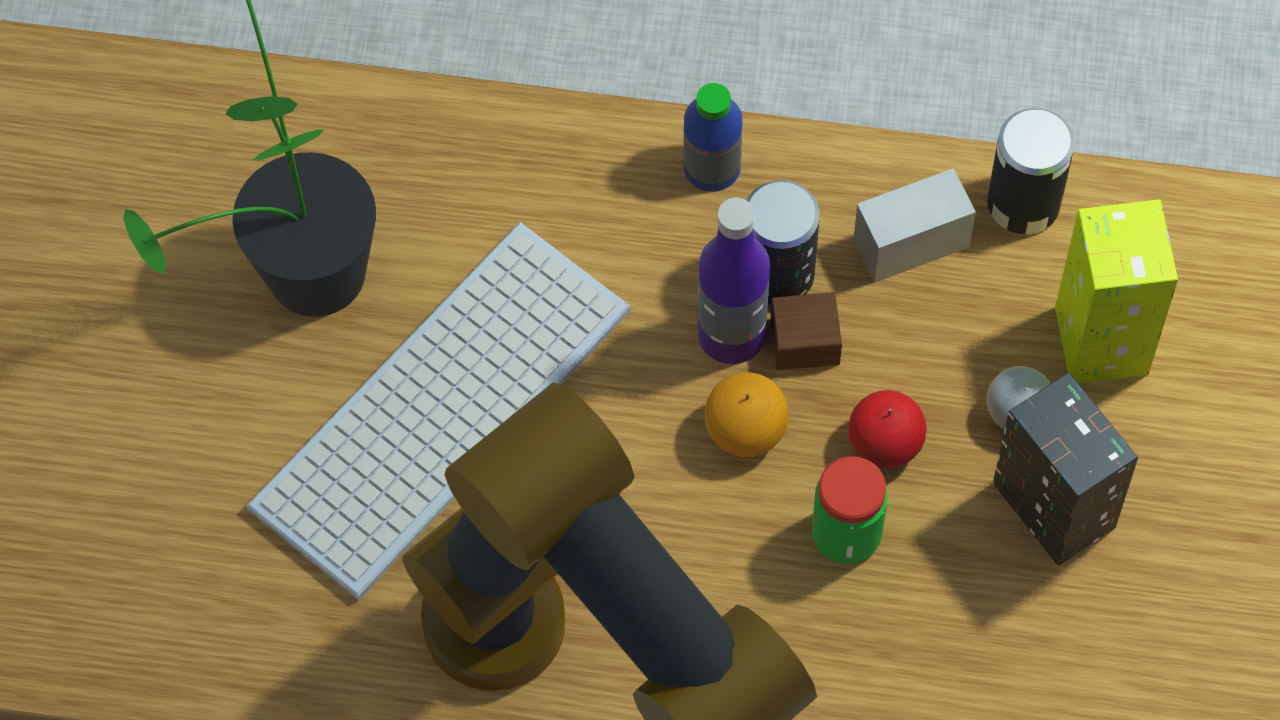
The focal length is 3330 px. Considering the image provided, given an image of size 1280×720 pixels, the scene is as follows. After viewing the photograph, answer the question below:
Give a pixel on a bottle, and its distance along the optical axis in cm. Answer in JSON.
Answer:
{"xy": [733, 287], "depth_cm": 280.4}

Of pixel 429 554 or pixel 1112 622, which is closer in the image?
pixel 429 554

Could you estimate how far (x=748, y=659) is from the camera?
7.924 ft

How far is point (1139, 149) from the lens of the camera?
378.7 centimetres

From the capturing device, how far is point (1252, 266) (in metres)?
2.971

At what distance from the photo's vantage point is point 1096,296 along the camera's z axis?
9.070ft

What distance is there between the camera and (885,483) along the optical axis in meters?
2.776

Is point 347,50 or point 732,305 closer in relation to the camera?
point 732,305

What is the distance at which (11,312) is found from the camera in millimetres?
2964

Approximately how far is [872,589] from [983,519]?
0.117 m

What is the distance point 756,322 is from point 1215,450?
415 mm

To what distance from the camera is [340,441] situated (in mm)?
2890

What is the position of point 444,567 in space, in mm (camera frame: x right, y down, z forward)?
(-155, 165, 2650)

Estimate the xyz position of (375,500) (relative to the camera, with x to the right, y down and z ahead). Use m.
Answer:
(-0.228, 0.121, 2.870)

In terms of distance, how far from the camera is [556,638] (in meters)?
2.797

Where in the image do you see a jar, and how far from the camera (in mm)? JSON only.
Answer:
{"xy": [849, 510], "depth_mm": 2764}

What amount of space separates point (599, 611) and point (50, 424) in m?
0.729

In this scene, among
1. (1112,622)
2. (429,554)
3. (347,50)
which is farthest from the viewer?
(347,50)

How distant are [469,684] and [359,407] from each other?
27.2 centimetres
